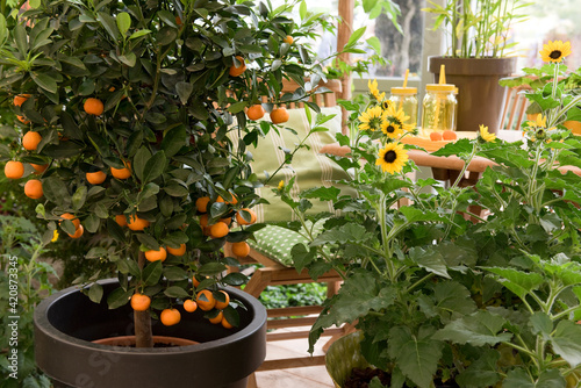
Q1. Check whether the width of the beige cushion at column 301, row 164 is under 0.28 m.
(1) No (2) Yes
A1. 1

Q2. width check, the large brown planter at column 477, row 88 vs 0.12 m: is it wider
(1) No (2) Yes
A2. 2

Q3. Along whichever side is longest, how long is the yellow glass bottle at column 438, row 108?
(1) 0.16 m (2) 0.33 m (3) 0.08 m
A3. 1

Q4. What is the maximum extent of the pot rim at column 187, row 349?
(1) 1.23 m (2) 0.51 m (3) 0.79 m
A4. 2

